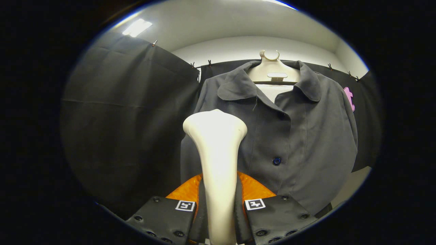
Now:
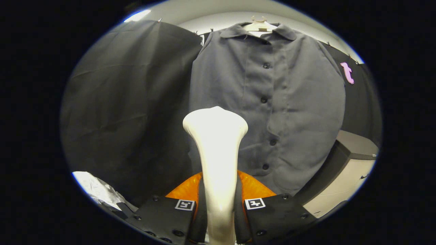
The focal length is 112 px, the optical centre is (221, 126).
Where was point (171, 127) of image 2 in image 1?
[164, 177]
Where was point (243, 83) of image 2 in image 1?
hidden
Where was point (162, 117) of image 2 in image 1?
[154, 168]
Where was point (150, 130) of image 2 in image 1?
[142, 180]
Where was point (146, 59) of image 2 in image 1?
[136, 100]
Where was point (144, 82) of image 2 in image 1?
[133, 130]
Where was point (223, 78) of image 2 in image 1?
hidden
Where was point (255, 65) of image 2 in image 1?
[264, 157]
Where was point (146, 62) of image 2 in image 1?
[136, 104]
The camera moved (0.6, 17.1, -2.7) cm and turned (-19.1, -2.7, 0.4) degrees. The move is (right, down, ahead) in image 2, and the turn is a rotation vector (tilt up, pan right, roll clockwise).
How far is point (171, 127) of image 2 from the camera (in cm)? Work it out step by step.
Match in image 1: (164, 177)
Lens distortion: too large to triangulate
Depth ≈ 77.0 cm
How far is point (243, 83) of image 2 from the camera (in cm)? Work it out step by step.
Match in image 1: hidden, so can't triangulate
Depth ≈ 24.4 cm
